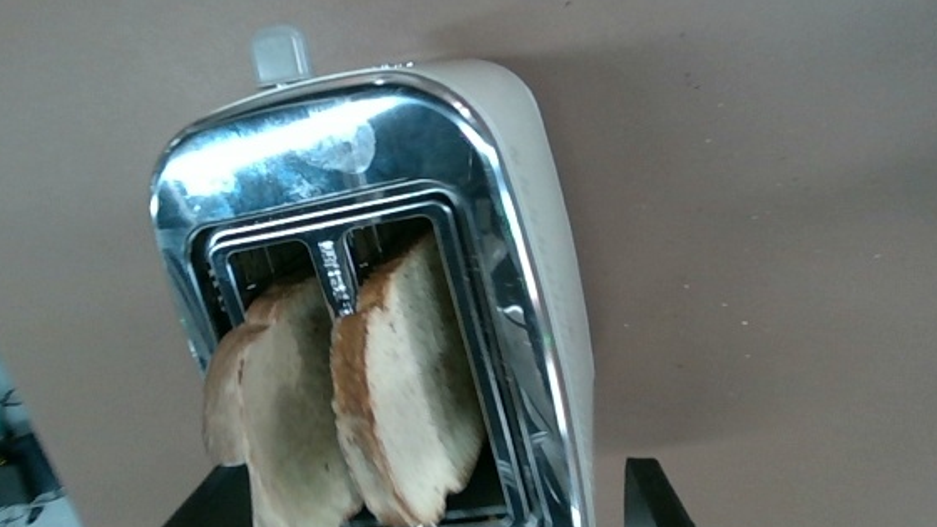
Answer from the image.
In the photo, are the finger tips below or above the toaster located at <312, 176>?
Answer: Below
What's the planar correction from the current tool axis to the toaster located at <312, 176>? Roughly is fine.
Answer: Left by 5 cm / up by 8 cm
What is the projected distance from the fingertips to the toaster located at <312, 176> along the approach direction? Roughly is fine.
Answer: ~8 cm
